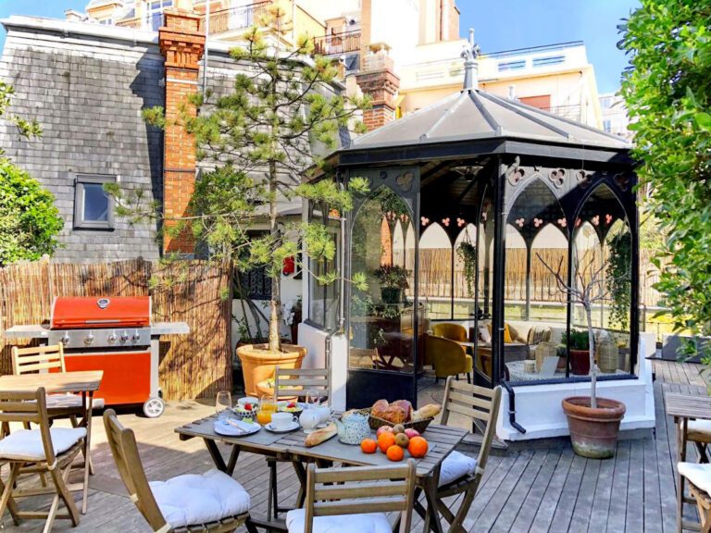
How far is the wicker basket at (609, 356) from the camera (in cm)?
602.0
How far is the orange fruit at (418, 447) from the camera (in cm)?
272.3
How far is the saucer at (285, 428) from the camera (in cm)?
309.5
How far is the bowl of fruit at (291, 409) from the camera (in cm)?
344.3
